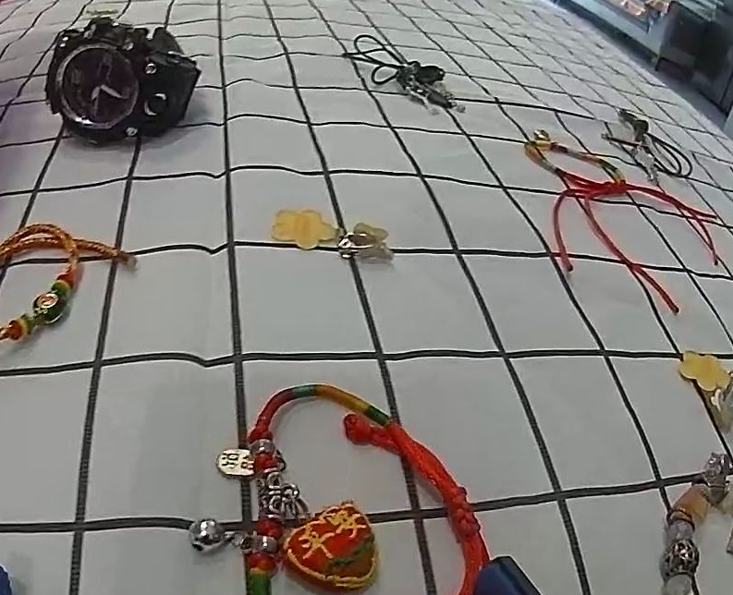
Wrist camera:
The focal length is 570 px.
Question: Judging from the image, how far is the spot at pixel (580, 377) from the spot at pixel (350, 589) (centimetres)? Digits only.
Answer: 9.9

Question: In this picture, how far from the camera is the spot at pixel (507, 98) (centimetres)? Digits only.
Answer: 32.9

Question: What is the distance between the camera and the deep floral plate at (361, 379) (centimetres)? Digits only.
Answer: Not in view

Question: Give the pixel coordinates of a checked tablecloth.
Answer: (151, 324)

